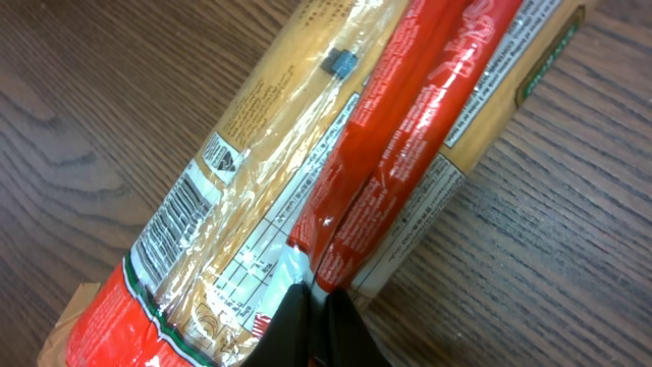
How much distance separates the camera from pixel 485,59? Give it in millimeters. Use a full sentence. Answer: Relative to the camera, pixel 485,59 sits at a depth of 82 mm.
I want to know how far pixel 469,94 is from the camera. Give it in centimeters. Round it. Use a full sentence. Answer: The camera sees pixel 469,94 at a depth of 8 cm.
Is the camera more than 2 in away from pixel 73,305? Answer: Yes
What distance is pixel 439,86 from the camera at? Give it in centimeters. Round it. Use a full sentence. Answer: The distance from the camera to pixel 439,86 is 8 cm.
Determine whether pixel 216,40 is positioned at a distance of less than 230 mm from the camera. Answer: Yes
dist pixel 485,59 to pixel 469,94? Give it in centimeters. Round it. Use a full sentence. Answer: The distance of pixel 485,59 from pixel 469,94 is about 1 cm.
